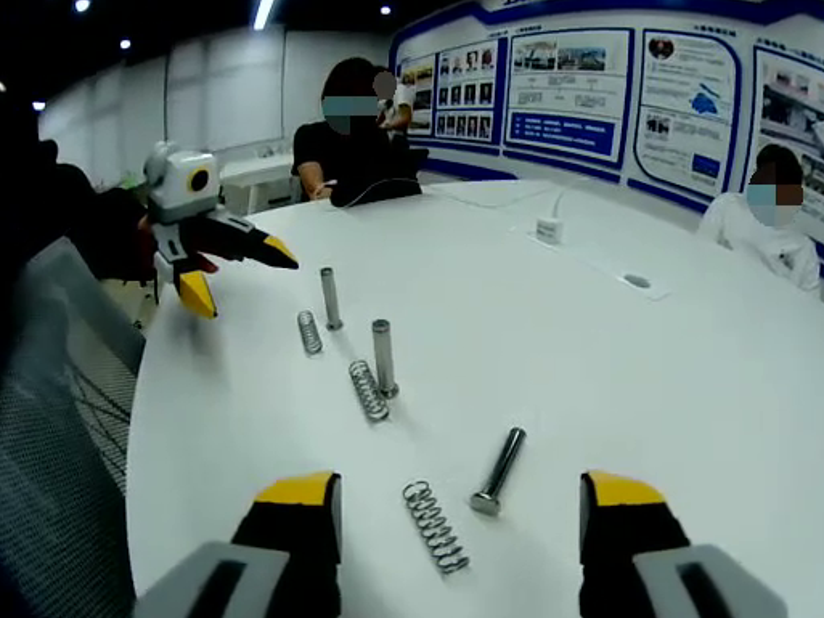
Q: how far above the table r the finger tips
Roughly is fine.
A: 54 mm
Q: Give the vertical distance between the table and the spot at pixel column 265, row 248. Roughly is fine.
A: 66 mm
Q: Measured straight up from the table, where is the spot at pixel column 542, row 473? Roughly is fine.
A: 0 mm
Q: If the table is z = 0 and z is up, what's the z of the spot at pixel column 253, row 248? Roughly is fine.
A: 68 mm
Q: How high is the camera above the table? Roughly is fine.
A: 173 mm
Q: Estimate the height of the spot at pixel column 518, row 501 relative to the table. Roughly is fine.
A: 0 mm
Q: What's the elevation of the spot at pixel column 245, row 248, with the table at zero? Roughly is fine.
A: 69 mm
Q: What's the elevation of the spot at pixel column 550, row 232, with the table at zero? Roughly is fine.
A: 23 mm
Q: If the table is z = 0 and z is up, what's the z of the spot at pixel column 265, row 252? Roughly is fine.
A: 62 mm
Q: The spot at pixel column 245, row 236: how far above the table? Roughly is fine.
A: 81 mm
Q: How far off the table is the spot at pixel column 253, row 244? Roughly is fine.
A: 72 mm
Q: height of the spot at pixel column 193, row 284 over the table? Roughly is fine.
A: 76 mm
